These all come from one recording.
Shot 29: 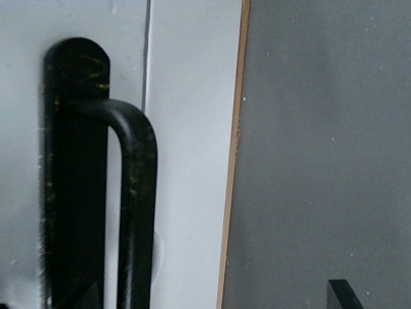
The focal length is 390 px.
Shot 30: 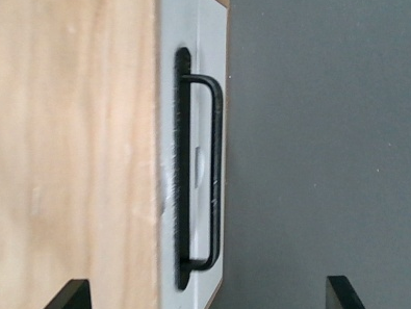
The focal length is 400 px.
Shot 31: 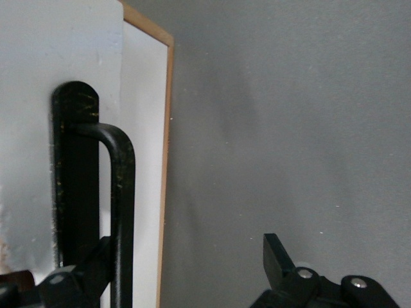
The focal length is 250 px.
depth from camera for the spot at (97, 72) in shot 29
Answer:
Around 15.2 centimetres.
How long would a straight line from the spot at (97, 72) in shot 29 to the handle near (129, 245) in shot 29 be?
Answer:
Around 6.5 centimetres.
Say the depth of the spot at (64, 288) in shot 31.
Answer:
Looks like 9.8 centimetres.
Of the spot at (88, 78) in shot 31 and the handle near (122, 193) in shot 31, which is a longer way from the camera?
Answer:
The spot at (88, 78) in shot 31 is further away.
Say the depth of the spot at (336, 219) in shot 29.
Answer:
It's roughly 26.7 centimetres from the lens.
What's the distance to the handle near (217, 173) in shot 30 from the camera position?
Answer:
About 35.7 centimetres from the camera.
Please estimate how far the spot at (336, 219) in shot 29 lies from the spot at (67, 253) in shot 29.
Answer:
It's about 18.4 centimetres.
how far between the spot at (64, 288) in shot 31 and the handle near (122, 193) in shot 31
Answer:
Best guess: 4.4 centimetres.
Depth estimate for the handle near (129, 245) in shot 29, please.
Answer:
Estimated at 13.7 centimetres.
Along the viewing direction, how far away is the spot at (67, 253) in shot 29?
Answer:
15.2 centimetres.
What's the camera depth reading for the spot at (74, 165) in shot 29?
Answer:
Estimated at 14.9 centimetres.
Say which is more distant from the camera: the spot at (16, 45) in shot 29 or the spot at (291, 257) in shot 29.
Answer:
The spot at (291, 257) in shot 29 is more distant.
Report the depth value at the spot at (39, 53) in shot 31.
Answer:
Close to 11.7 centimetres.
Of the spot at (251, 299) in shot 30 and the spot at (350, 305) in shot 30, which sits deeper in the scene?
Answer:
Looks like the spot at (251, 299) in shot 30.
